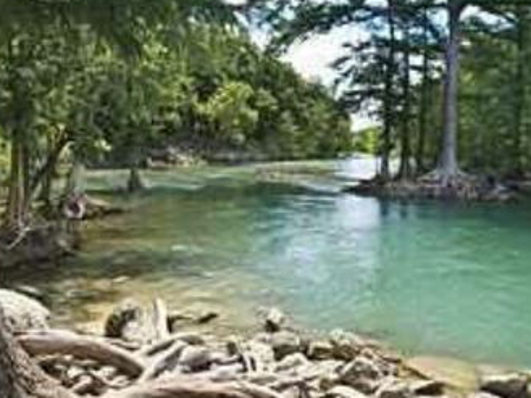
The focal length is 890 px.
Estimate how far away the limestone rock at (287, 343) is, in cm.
884.8
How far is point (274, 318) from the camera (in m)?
10.449
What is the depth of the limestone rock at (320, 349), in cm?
890.6
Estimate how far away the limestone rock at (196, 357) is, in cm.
619.1
